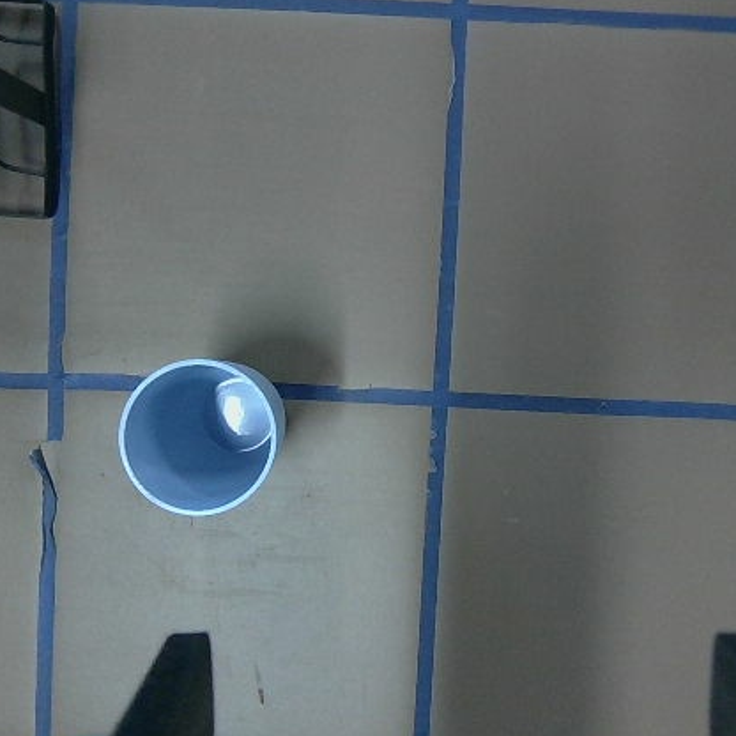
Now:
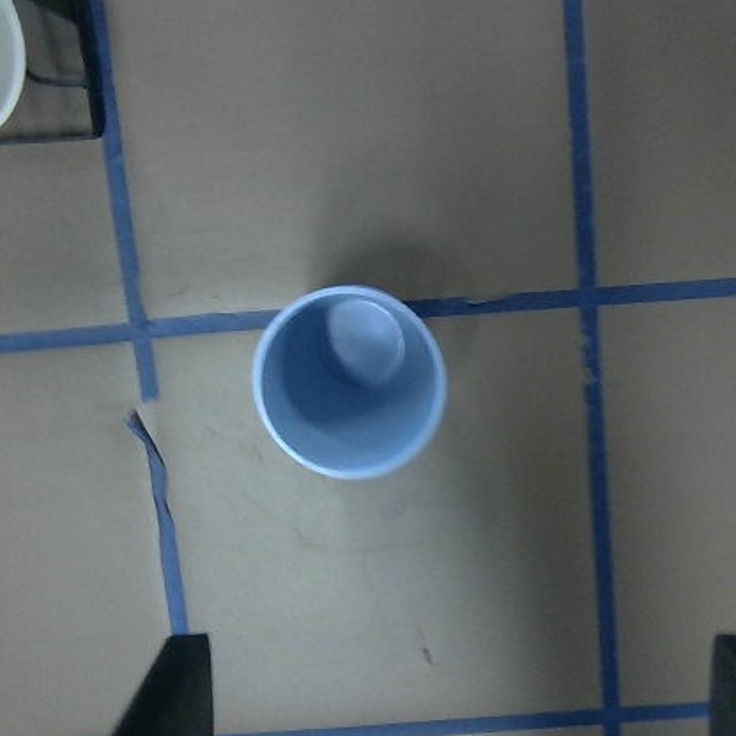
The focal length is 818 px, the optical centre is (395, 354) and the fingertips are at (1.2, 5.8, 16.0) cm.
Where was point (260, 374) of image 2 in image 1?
[130, 421]
